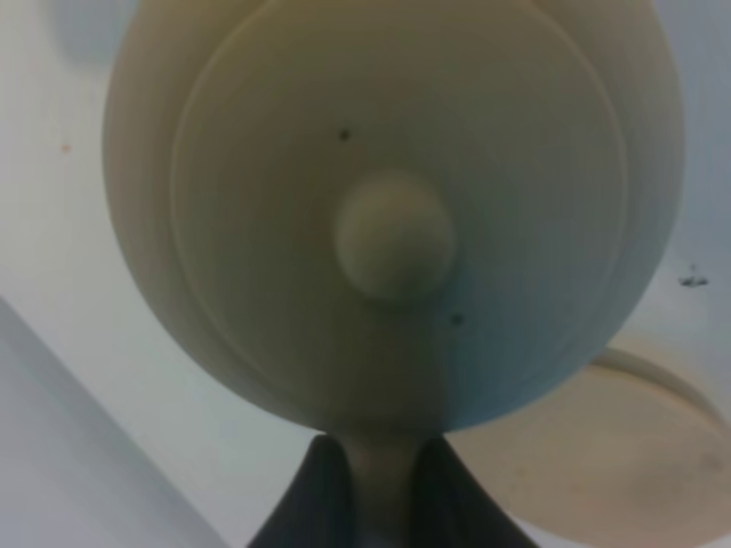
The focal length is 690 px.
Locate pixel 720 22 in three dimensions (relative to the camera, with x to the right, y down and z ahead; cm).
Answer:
(8.4, -5.8, 16.5)

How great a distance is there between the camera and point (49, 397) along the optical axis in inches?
15.08

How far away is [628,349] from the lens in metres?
0.25

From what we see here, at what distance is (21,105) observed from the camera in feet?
0.86

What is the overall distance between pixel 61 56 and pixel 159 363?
0.15 metres

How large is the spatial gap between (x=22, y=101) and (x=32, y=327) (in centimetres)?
13.5

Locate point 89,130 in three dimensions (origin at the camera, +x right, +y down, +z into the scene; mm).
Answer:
(-102, -52, 259)

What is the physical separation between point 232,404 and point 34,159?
0.14 m

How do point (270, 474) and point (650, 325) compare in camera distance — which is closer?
point (650, 325)

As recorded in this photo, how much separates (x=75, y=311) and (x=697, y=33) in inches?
11.08

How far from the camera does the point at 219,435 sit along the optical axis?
0.36 meters

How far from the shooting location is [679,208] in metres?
0.20

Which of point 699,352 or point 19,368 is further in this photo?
point 19,368

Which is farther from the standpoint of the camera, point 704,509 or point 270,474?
point 270,474

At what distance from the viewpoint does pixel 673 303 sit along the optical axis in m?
0.23

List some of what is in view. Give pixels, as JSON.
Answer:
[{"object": "brown teapot", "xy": [393, 136]}]

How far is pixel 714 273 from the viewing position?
0.707ft

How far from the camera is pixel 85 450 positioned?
407mm
